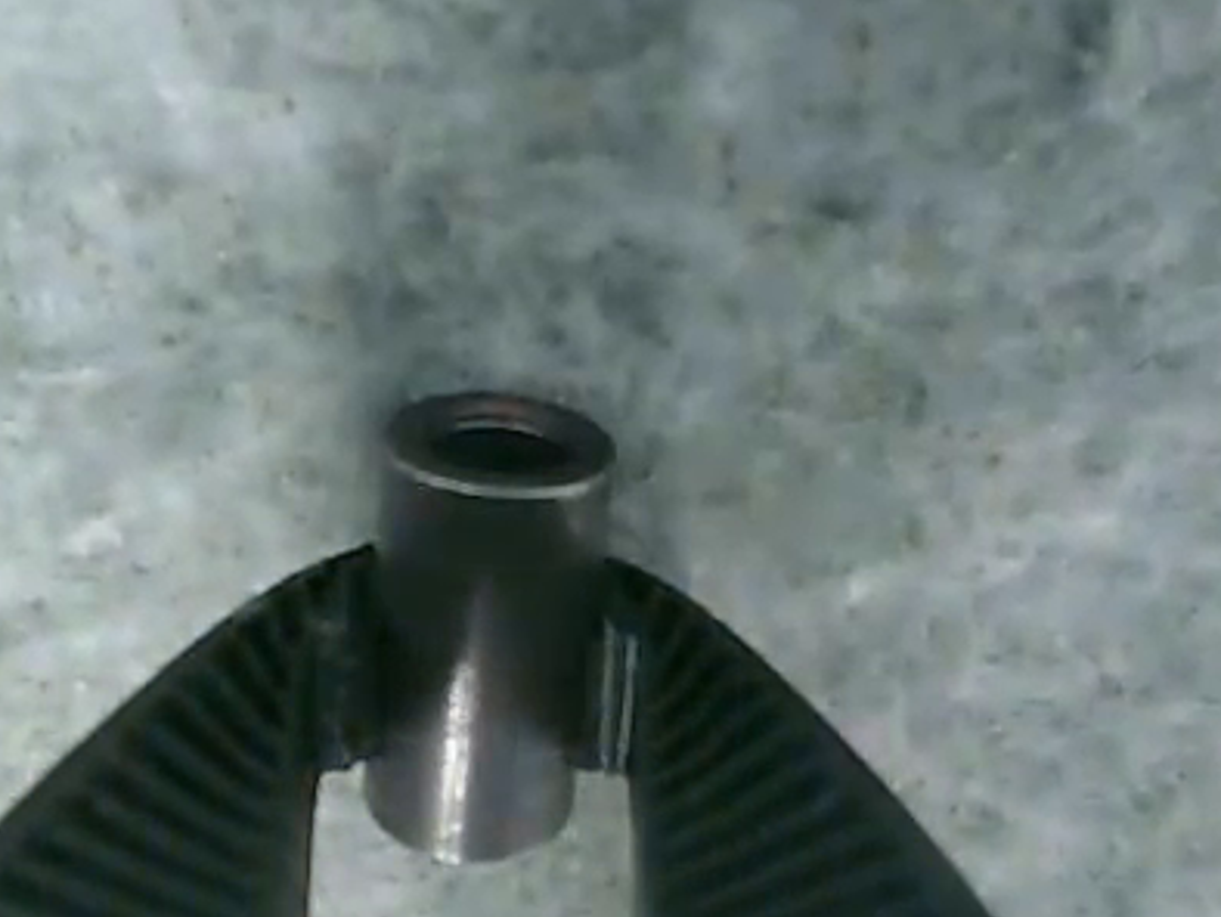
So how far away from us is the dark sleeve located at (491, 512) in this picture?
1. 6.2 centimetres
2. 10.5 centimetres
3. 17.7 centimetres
2. 10.5 centimetres
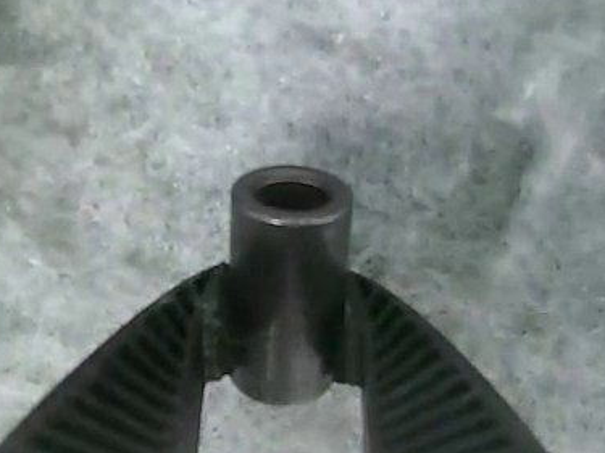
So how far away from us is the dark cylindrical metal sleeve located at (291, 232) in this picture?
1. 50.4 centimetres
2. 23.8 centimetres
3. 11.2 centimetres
3. 11.2 centimetres
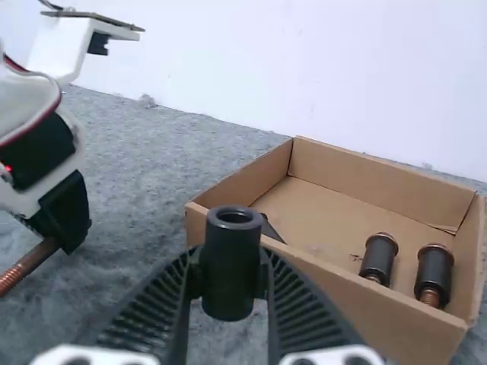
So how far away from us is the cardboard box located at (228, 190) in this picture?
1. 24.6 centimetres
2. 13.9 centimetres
1. 24.6 centimetres
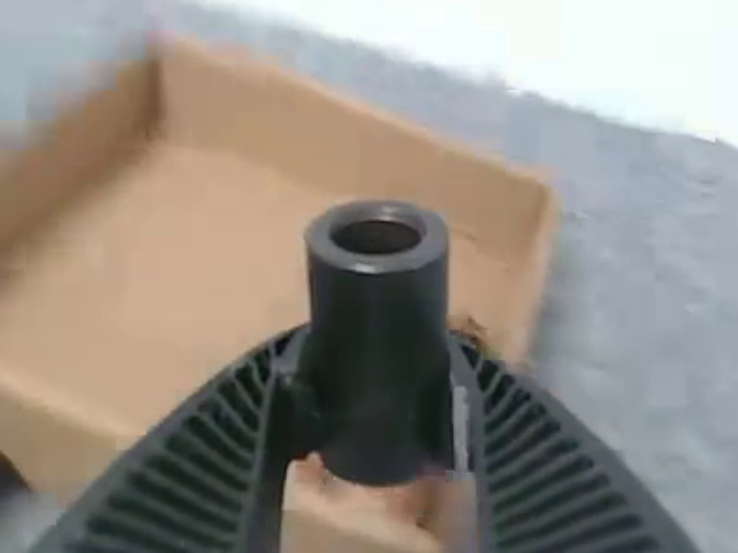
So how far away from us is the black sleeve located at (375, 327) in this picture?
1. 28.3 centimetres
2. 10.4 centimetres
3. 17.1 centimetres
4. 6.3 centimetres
2. 10.4 centimetres
